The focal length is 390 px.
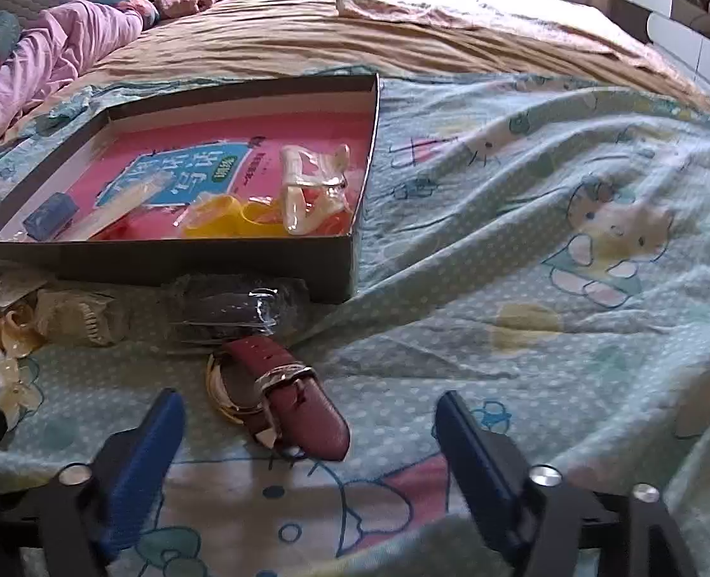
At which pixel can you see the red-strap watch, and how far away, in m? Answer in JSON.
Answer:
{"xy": [288, 399], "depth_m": 0.092}

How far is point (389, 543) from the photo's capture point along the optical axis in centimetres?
9.5

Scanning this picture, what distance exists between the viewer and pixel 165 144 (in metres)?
0.319

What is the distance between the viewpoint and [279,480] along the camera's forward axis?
0.400 ft

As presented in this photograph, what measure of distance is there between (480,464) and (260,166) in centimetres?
24.7

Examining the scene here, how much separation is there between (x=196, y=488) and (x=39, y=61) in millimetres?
1011

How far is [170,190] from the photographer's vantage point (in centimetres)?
26.0

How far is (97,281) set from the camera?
0.648 ft

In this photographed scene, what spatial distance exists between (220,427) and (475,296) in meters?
0.129

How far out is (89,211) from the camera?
25.4 cm

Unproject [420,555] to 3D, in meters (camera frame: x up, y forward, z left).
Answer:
(-0.076, 0.093, -0.021)

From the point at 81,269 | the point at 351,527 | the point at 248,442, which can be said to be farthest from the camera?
the point at 81,269

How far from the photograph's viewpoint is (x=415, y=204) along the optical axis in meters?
0.231

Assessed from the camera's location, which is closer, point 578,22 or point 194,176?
point 194,176

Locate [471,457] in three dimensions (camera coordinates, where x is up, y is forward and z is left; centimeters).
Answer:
(-4.1, 8.6, -2.9)

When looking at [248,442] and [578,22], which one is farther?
[578,22]

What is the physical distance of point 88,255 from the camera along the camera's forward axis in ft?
0.588

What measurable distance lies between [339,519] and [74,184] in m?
0.365
